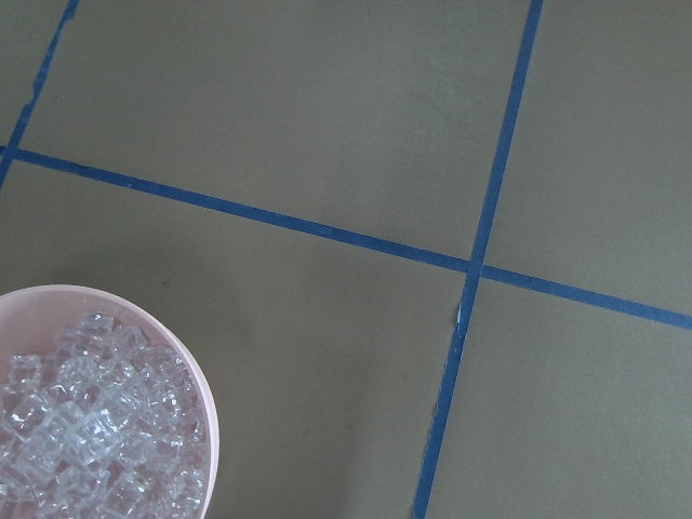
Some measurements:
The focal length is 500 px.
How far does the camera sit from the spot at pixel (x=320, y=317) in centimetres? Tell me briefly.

Roughly 39 cm from the viewpoint.

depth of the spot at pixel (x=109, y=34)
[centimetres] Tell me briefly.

44 cm or so.

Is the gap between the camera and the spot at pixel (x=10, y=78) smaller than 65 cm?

yes

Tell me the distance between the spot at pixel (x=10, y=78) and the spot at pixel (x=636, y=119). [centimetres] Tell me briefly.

Close to 54 cm.

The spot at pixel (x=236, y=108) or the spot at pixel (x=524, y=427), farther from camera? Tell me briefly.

The spot at pixel (x=236, y=108), I'd say.

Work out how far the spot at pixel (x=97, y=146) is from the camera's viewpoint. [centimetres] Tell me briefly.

Estimated at 42 cm.

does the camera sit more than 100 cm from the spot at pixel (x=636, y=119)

no

